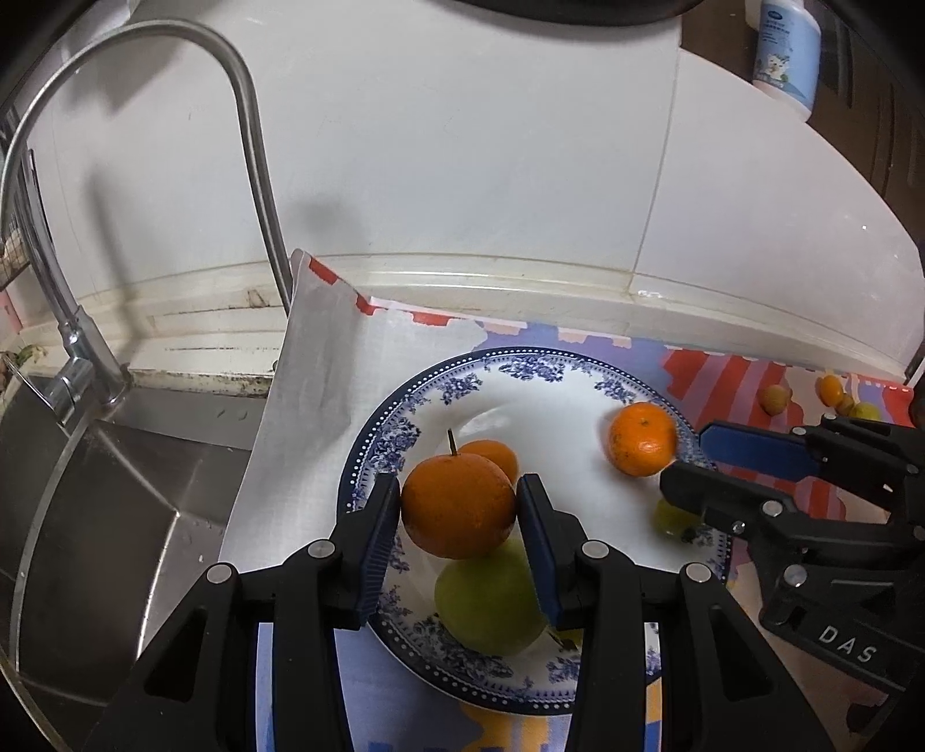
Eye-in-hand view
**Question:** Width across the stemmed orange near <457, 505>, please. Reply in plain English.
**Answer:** roughly 3.6 centimeters

